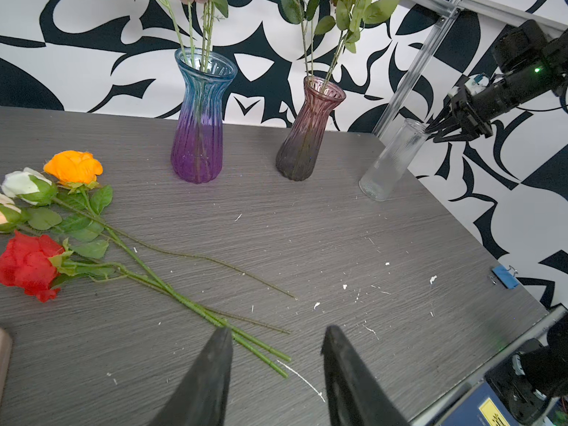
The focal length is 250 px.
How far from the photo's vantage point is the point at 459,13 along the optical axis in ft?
2.58

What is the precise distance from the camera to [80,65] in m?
0.50

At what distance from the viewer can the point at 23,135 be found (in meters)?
0.44

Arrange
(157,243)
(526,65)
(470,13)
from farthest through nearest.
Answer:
(470,13) → (526,65) → (157,243)

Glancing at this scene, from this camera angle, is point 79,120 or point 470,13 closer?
point 79,120

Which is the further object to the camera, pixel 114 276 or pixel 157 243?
pixel 157 243

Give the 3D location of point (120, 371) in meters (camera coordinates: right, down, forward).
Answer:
(-0.192, 0.173, 0.283)

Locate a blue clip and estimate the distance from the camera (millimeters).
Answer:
(503, 276), 649 millimeters

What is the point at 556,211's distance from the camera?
0.65m

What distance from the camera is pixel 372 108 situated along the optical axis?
0.97 m

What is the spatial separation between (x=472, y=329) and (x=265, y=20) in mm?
795

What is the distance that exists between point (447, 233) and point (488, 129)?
0.29m

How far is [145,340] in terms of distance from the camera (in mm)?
310

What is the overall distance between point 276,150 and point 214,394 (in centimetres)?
67.4

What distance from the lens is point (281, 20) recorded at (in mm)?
610

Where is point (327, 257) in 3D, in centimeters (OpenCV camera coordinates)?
(8.7, 8.4, 50.7)

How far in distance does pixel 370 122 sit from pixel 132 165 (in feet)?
2.91

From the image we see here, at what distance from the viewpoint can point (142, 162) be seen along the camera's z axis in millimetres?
506
